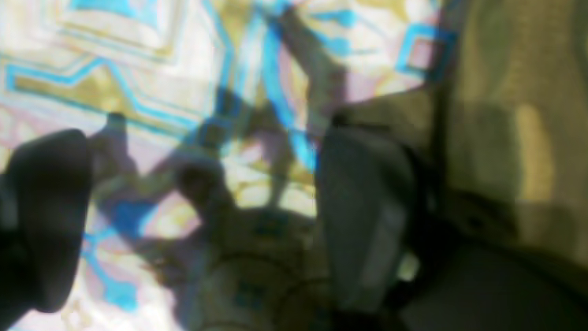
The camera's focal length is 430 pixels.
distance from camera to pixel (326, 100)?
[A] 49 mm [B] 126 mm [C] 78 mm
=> B
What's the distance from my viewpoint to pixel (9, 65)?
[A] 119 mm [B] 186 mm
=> A
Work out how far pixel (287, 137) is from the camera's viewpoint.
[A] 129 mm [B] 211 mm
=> A
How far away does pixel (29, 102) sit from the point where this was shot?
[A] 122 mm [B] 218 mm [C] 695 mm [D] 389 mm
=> A
